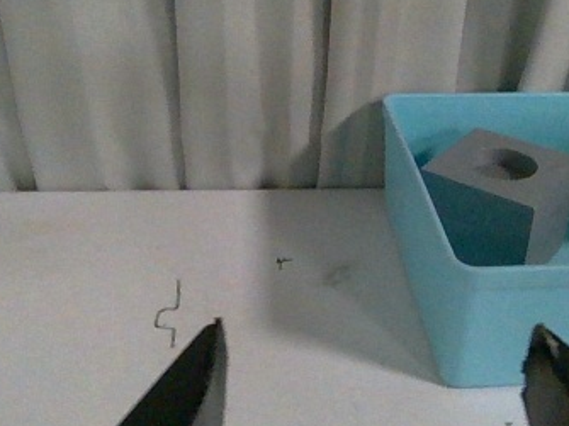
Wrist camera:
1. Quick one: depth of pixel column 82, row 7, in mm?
515
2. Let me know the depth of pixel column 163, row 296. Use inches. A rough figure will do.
20
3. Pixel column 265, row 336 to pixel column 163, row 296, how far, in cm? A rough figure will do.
9
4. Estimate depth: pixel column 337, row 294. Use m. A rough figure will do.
0.51
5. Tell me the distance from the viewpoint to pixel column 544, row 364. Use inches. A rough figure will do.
4
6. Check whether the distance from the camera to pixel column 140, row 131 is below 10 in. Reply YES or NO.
NO
